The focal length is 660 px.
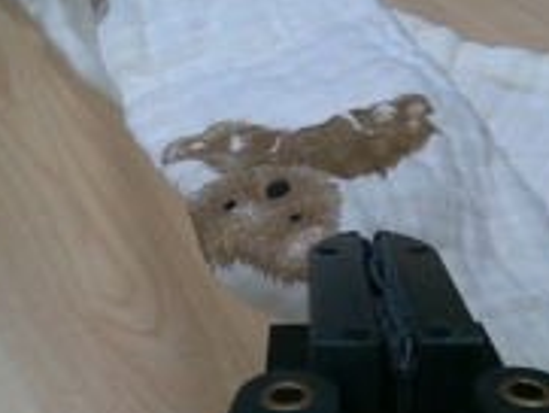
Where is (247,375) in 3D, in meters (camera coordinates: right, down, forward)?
(-0.007, 0.044, 0.172)

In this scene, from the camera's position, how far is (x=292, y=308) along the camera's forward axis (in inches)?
5.05

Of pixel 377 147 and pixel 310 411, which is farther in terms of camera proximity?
pixel 377 147

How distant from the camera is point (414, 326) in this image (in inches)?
3.02

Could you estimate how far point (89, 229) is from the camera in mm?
206

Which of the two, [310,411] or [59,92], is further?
[59,92]

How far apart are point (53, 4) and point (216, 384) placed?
0.537ft

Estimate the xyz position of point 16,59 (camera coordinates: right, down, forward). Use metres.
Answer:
(-0.097, -0.055, 0.258)

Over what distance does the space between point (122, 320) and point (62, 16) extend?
0.416 feet

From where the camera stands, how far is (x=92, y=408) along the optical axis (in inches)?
6.75

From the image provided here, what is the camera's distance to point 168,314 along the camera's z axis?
185mm

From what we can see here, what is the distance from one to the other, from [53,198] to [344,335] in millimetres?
159

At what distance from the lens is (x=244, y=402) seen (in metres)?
0.068

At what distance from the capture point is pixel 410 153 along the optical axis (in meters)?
0.142

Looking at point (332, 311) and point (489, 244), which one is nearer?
point (332, 311)

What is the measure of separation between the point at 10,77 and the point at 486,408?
231 mm

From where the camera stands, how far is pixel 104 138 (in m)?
0.228

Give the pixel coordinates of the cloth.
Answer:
(277, 44)
